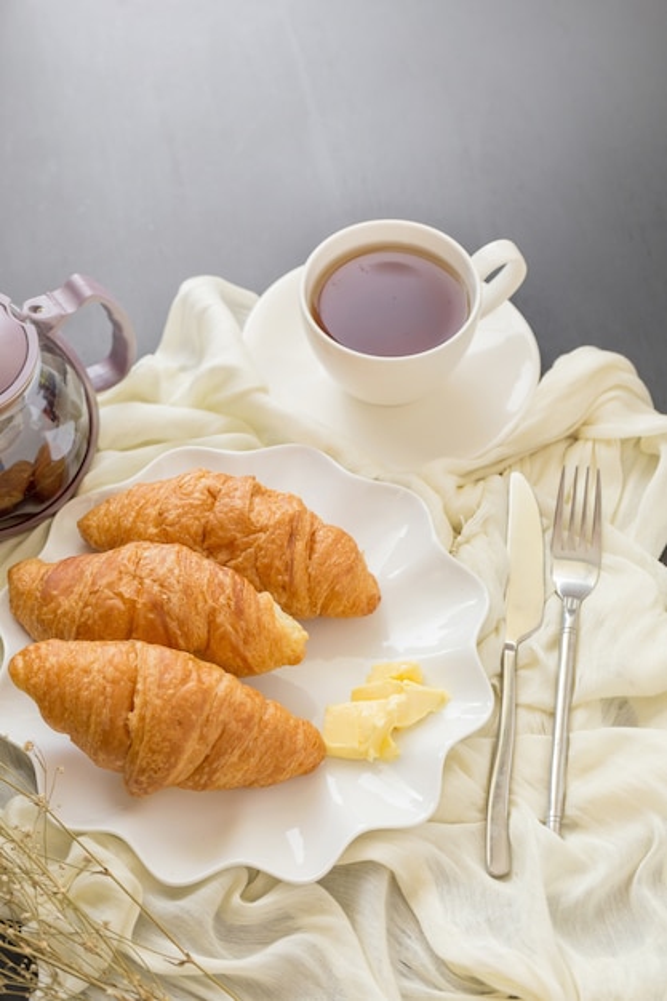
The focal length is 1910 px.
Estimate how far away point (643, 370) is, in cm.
98.8
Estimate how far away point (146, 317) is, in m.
1.020
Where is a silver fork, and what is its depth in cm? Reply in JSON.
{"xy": [573, 594], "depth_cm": 90.2}
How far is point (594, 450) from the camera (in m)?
0.952
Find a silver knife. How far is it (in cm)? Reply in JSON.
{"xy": [515, 634], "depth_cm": 88.9}
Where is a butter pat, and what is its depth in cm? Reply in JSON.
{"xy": [379, 712], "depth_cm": 84.7}
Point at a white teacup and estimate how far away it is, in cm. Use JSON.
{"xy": [416, 362], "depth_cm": 90.8}
